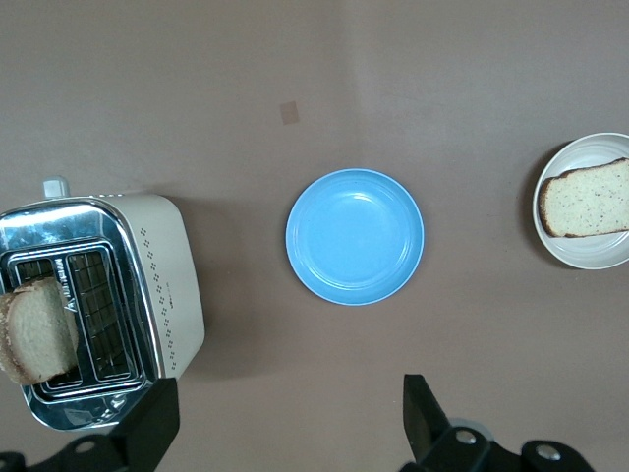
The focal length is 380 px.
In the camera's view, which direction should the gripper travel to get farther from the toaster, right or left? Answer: Right
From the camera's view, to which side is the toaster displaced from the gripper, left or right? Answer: Left
